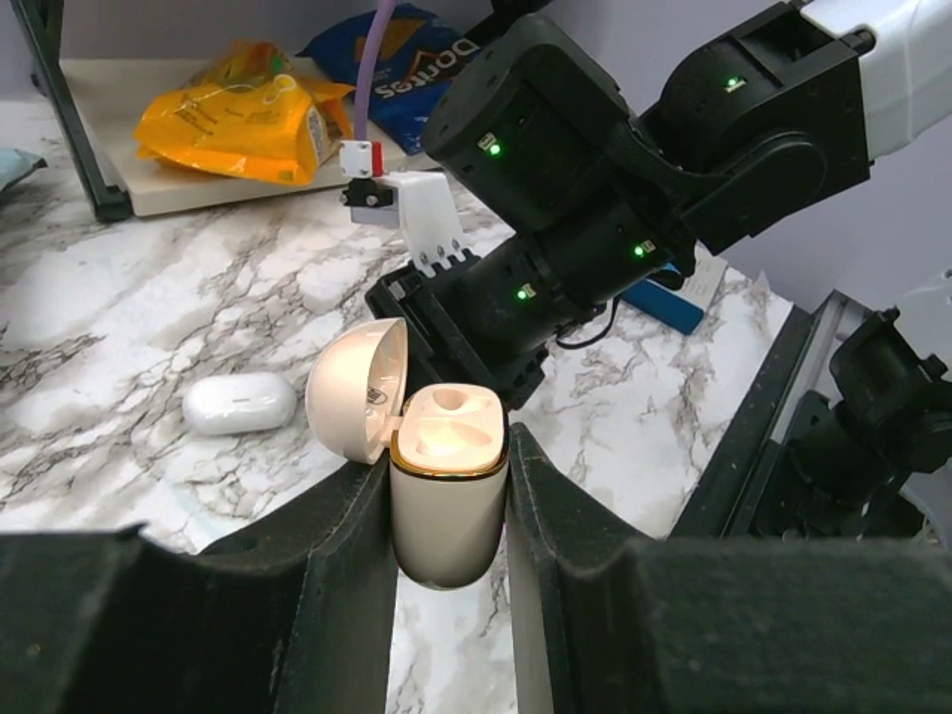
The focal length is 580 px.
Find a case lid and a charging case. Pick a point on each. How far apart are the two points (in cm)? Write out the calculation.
Case lid: at (359, 375), depth ≈ 10.1 cm
Charging case: at (444, 438), depth ≈ 11.2 cm
Gap across the image ≈ 1.9 cm
Depth gap = 11.2 − 10.1 = 1.1 cm
Total distance = √(gap across the image² + depth gap²) = √(1.9² + 1.1²) = 2.2 cm
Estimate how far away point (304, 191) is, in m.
0.568
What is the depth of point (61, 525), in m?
0.305
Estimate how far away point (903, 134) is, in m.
0.226
